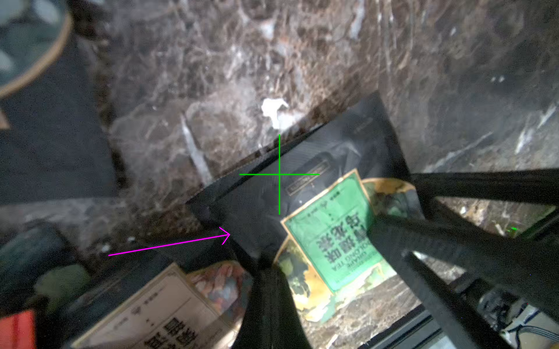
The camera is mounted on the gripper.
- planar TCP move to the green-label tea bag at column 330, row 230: right: 2.4 cm / up: 2.8 cm
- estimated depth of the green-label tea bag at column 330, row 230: 8.5 cm
